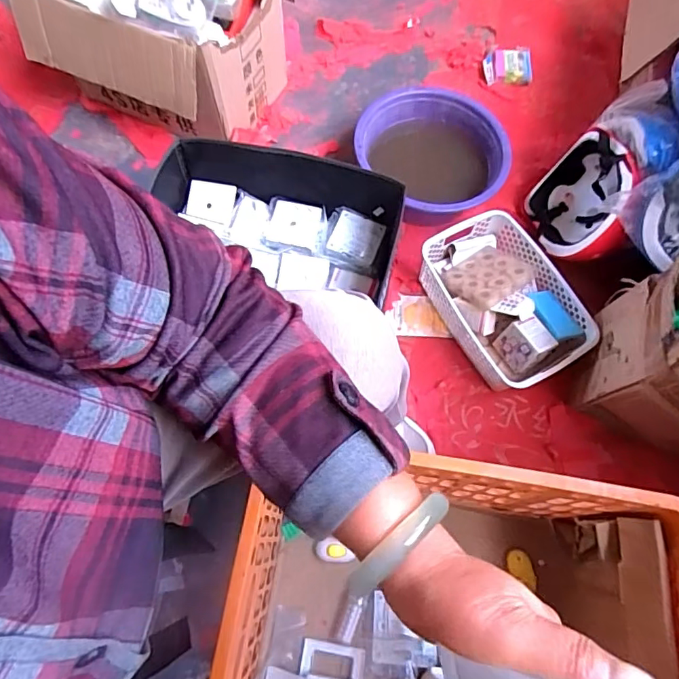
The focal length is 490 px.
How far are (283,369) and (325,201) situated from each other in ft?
2.13

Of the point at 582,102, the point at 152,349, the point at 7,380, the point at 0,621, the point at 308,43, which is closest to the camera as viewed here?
the point at 7,380

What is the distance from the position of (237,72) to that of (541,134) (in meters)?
0.66

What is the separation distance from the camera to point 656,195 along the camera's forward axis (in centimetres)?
72.4

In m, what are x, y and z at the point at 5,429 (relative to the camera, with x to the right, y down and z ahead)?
(-0.140, 0.038, 0.202)

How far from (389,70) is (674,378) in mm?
920

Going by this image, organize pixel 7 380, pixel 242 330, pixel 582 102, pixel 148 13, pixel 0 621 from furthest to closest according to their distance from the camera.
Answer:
pixel 582 102 > pixel 148 13 > pixel 242 330 > pixel 0 621 > pixel 7 380

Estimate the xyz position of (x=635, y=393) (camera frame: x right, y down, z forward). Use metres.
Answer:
(0.410, 0.075, 0.682)

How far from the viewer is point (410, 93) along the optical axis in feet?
3.20

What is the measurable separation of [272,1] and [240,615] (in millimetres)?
1027

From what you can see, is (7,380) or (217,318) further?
(217,318)

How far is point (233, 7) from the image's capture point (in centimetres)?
84.1

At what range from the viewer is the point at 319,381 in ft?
0.97

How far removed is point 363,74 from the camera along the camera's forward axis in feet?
3.77

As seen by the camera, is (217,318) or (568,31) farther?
(568,31)

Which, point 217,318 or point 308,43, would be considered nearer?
point 217,318

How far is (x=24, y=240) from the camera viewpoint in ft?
0.63

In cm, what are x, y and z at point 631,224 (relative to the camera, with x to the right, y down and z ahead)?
(46.0, -18.2, 77.2)

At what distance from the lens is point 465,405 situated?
0.84 m

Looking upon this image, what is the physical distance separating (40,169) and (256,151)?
68.4cm

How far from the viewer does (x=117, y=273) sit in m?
0.23

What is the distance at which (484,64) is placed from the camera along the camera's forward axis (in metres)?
1.15

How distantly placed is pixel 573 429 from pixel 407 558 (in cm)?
67.2
